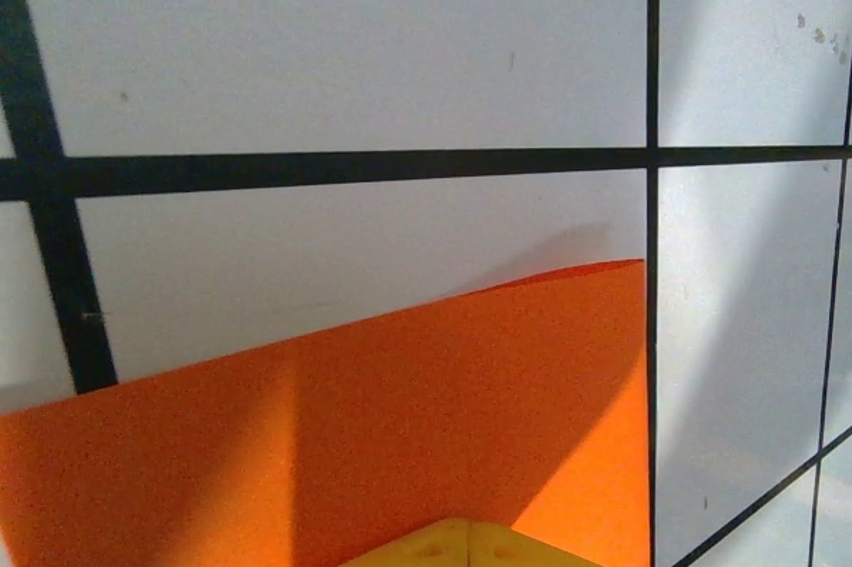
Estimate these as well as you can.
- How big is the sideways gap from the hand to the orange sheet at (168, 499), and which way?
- Left 1.3 in.
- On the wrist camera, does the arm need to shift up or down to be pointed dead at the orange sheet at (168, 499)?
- Up.
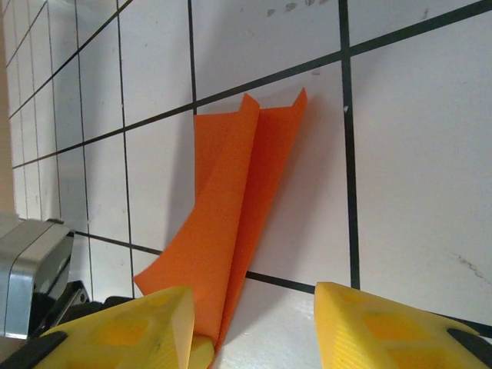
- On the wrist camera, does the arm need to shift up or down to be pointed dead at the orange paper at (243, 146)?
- Up.
